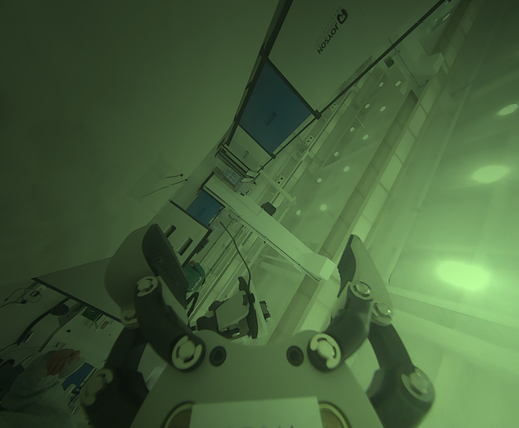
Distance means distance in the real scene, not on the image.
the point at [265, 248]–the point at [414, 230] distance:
319 cm
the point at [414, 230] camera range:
319 cm
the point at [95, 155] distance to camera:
20 cm
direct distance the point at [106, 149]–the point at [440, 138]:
530 cm
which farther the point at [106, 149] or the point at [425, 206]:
The point at [425, 206]
